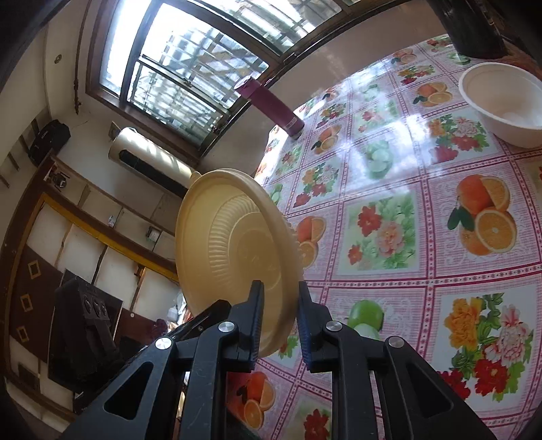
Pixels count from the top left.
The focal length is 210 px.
Ranking the plate @ <233, 250> and point <167, 74> by depth, the farther comes out as point <167, 74>.
Point <250, 66> is at a depth of 44 inches.
Taking depth into account, point <313, 262> and the plate @ <233, 250> are 5 inches apart.
Of point <216, 342> and point <386, 224>, the lower depth value goes to point <216, 342>.
Measured from the camera, point <110, 199> sits behind point <420, 97> by 51 inches.
Point <313, 262> has a depth from the camera of 11 inches.
The actual distance between point <386, 224> and point <110, 199> is close to 87 inches.
